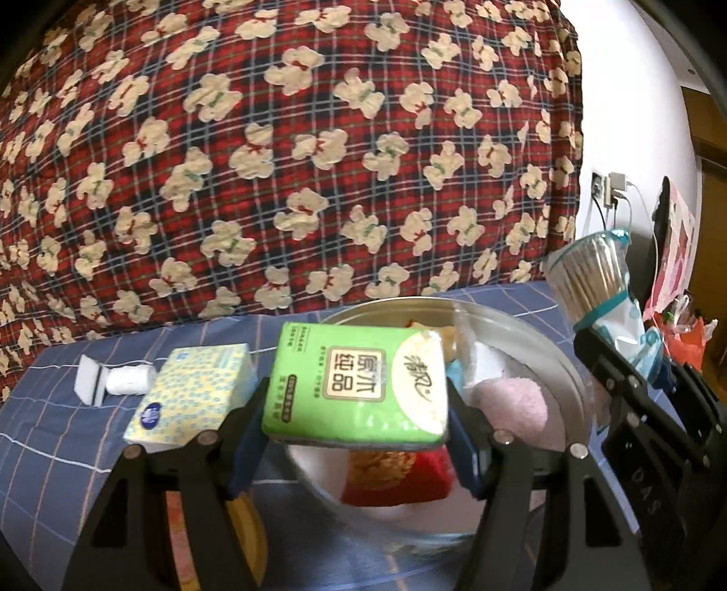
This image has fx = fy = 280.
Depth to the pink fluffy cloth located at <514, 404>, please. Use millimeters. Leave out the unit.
200
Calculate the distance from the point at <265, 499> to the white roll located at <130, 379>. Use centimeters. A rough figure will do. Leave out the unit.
22
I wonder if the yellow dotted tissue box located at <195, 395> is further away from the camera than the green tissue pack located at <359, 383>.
yep
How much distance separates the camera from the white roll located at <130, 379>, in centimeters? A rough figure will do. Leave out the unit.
24
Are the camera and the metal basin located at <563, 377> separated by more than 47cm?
nope
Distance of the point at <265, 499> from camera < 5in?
nope
